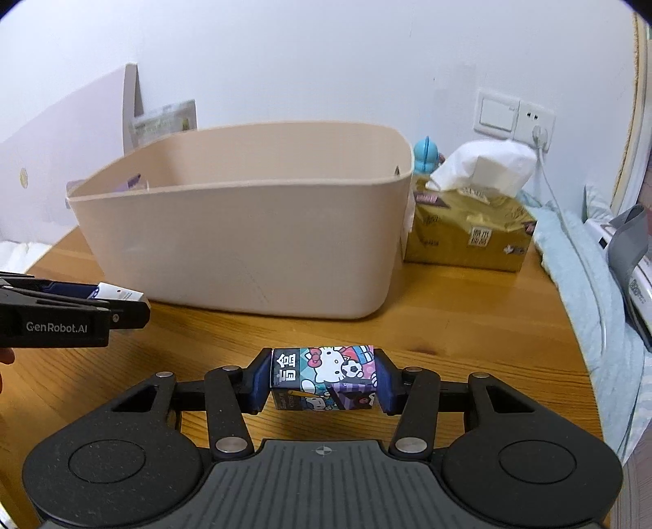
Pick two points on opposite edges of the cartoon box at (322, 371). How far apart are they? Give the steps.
Actual span ≈ 2.8 cm
Edges: (322, 346), (324, 410)
Span in the image = sqrt((324 - 322)^2 + (410 - 346)^2) = 64 px
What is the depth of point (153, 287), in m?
0.23
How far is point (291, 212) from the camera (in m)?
0.16
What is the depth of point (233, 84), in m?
0.52
